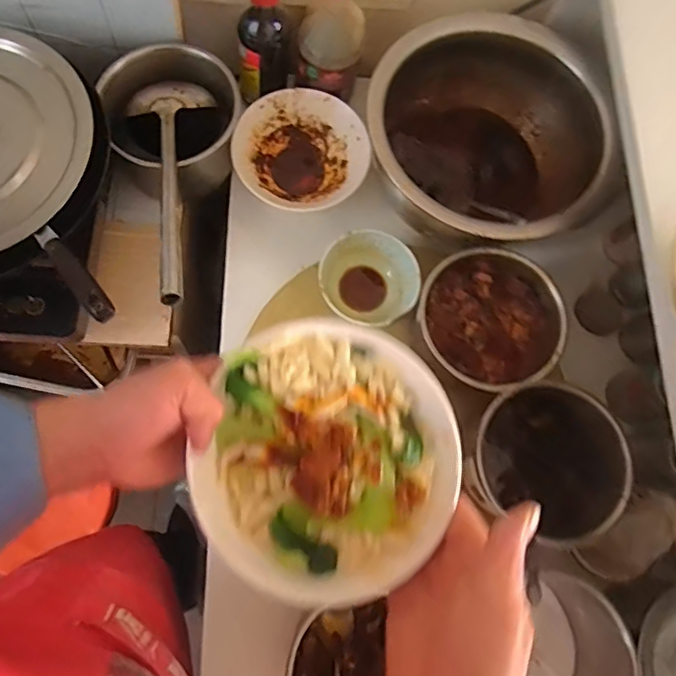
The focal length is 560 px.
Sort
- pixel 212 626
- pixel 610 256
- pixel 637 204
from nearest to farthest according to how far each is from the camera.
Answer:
pixel 637 204
pixel 212 626
pixel 610 256

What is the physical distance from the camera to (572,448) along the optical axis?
636mm

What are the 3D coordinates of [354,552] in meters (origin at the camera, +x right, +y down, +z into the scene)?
(0.008, 0.137, 0.379)

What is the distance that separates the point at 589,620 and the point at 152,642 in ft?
1.462

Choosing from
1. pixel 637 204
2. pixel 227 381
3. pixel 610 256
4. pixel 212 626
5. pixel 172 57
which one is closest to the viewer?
pixel 227 381

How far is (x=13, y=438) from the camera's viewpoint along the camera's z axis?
1.092 ft

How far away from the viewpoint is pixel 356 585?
0.373 meters

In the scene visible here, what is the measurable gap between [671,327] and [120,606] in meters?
0.572

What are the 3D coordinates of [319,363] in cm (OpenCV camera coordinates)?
(-1.4, 1.6, 38.5)

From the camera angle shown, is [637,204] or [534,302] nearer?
[637,204]

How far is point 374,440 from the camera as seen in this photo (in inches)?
14.96

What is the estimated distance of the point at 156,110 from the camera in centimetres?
63.8

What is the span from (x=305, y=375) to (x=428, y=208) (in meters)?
0.322

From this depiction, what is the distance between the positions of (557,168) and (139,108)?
1.760ft

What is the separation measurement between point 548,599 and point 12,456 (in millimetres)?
615

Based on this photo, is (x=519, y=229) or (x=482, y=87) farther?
(x=482, y=87)

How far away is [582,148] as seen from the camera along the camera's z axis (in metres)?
0.729

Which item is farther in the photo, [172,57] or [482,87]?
[482,87]

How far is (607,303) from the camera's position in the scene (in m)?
0.768

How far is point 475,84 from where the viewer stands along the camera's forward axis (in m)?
0.738

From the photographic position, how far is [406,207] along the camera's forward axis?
677 mm

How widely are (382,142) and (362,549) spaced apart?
1.417 ft

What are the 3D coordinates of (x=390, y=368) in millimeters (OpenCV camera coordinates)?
(34, 20, 397)
